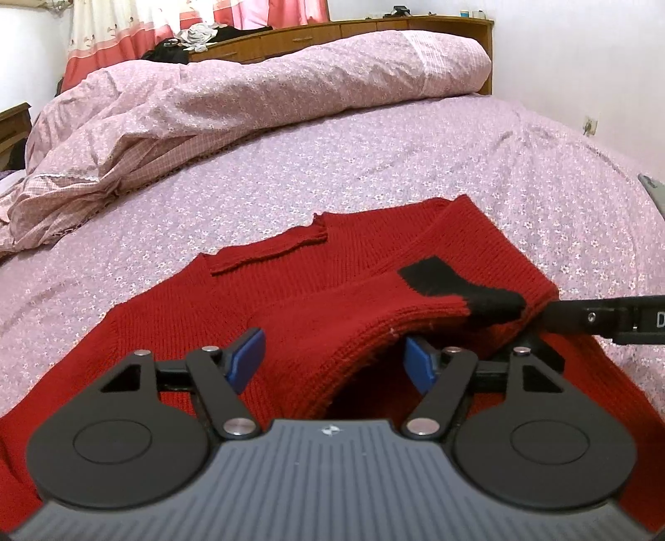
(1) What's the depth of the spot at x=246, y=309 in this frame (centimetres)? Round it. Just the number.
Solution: 26
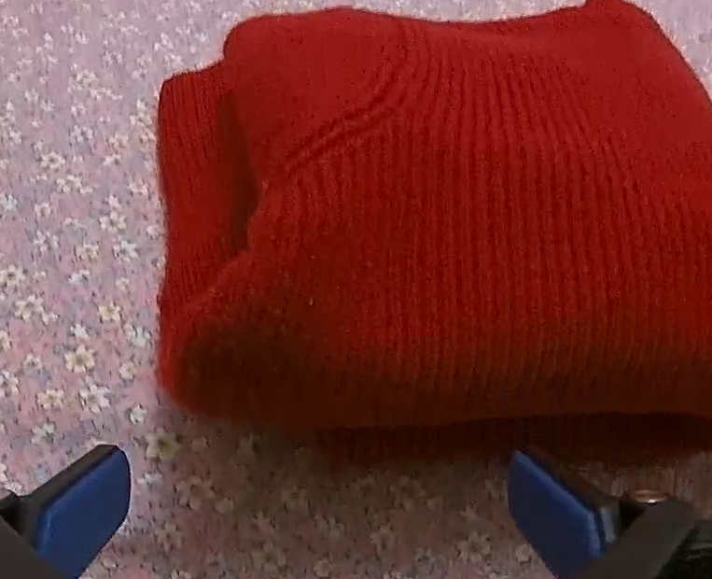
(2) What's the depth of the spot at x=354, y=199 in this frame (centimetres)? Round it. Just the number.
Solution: 18
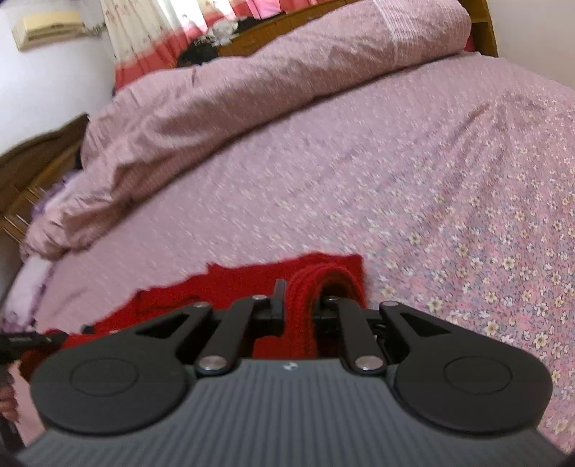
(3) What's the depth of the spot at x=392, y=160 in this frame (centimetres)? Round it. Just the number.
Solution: 31
